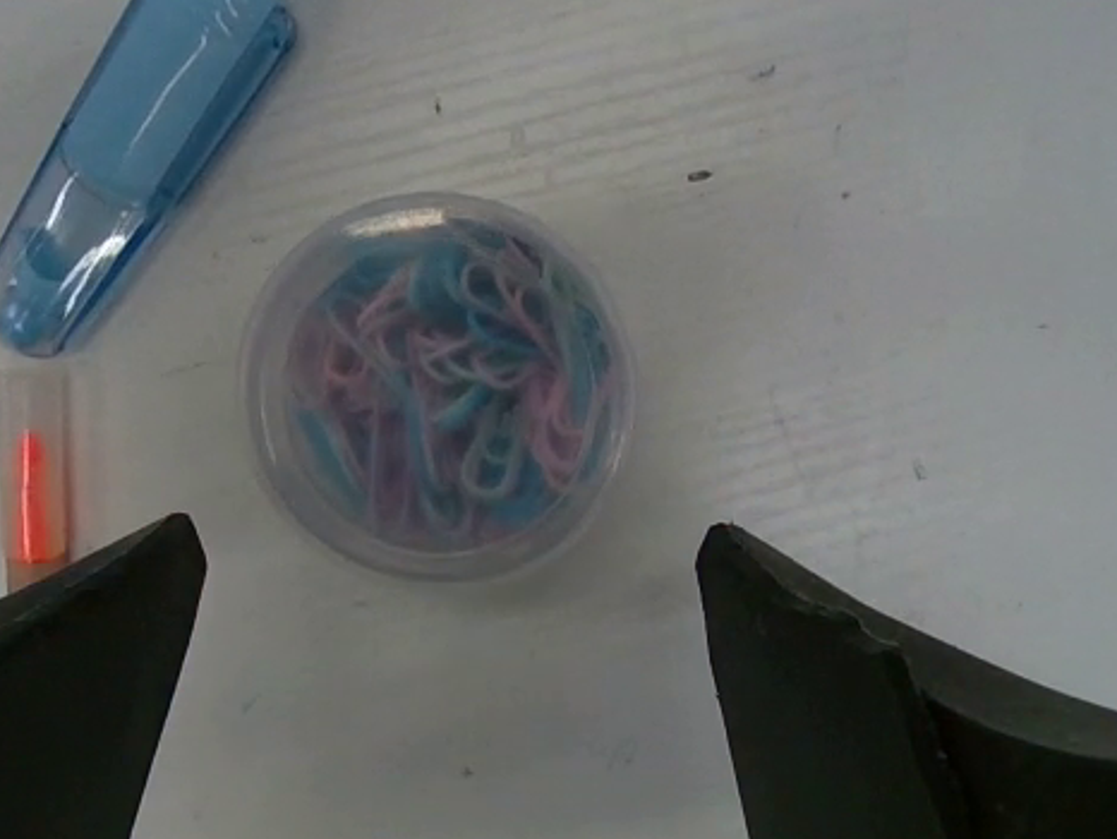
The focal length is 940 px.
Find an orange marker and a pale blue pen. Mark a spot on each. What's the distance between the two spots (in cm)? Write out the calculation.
Orange marker: at (25, 394), depth ≈ 19.3 cm
Pale blue pen: at (202, 39), depth ≈ 16.6 cm
Gap in the image plane ≈ 7.6 cm
Depth gap = 19.3 - 16.6 = 2.7 cm
Distance = √(gap in the image plane² + depth gap²) = √(7.6² + 2.7²) = 8.1 cm
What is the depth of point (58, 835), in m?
0.103
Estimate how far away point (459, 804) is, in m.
0.209
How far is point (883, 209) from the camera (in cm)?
17.9
